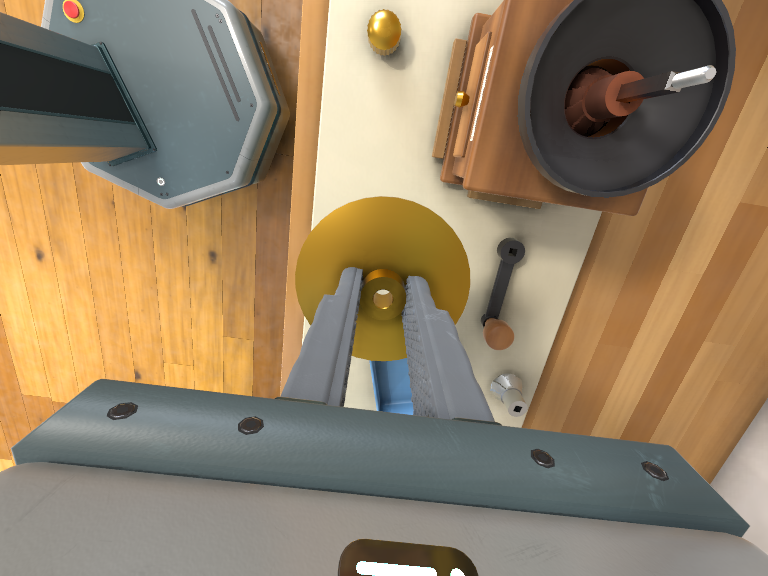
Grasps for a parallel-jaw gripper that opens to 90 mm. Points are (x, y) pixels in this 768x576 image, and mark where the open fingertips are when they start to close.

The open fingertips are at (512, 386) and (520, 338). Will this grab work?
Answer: No

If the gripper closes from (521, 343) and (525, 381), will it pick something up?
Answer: No

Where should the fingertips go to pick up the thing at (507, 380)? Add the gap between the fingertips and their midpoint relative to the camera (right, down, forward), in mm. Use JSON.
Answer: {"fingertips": [[505, 412], [509, 365]], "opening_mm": 66, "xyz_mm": [143, 117, 407]}

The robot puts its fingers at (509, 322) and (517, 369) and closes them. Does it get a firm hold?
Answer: No

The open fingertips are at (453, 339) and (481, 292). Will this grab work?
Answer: No

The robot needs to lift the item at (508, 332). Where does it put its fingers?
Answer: [[471, 336], [513, 313]]

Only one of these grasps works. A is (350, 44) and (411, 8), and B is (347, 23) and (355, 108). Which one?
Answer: A

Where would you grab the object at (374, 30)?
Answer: [[354, 34], [412, 36]]

